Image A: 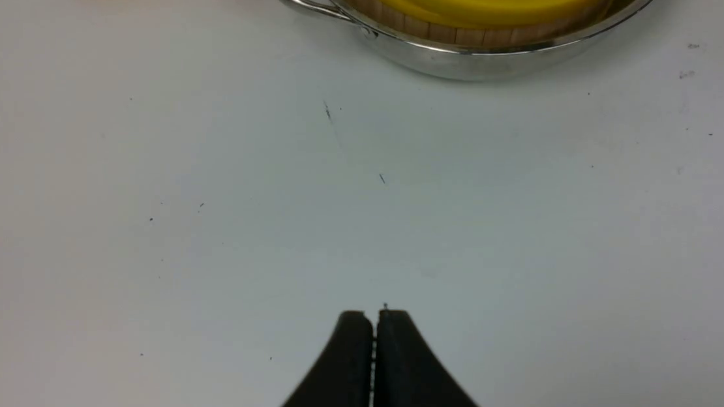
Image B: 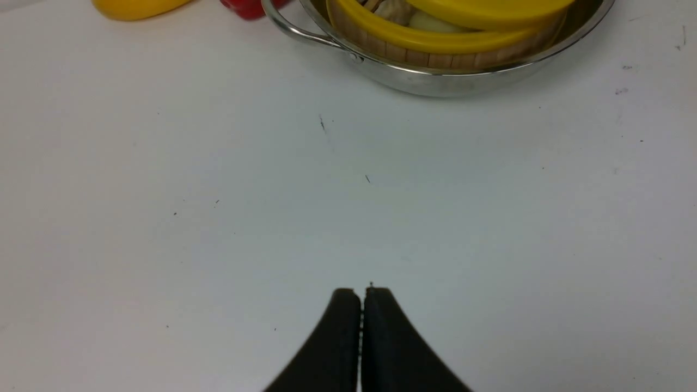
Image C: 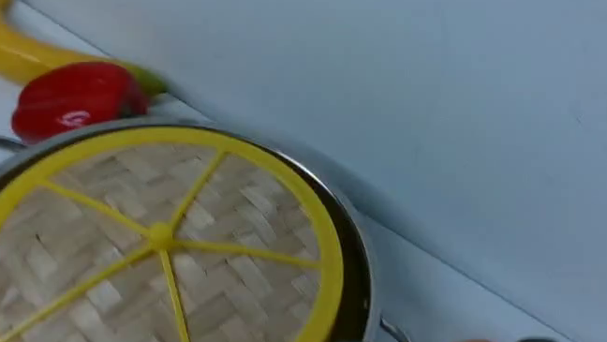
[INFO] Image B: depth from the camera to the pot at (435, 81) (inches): 14.7
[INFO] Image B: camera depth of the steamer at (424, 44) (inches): 14.4
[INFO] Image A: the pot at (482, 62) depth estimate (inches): 14.7
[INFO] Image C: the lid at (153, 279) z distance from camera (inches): 20.2
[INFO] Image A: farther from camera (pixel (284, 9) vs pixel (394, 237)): pixel (284, 9)
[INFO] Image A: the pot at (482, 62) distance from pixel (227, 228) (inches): 7.7
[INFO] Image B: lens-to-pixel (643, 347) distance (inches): 13.2
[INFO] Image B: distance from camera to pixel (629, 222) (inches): 14.8
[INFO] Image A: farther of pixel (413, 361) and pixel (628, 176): pixel (628, 176)
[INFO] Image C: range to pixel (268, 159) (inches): 23.0
